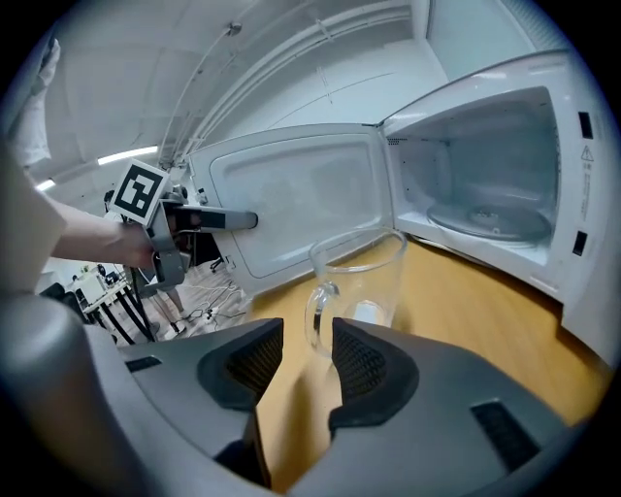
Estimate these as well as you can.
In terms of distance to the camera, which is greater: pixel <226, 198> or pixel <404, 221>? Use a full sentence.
As for pixel <226, 198> and pixel <404, 221>, the farther away is pixel <404, 221>.
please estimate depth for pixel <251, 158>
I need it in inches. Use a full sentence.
Measured from the camera, pixel <251, 158> is 7.4 inches away.
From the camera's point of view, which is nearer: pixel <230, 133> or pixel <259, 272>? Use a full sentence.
Of pixel <230, 133> and pixel <259, 272>, nearest the camera position is pixel <259, 272>.
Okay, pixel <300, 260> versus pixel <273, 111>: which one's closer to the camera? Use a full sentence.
In the comparison between pixel <300, 260> and pixel <273, 111>, the closer to the camera is pixel <300, 260>.
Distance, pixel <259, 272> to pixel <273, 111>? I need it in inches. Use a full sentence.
The distance of pixel <259, 272> from pixel <273, 111> is about 104.4 inches.
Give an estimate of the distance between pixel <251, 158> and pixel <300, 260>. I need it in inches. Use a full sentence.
From pixel <251, 158> to pixel <300, 260> it is 6.9 inches.
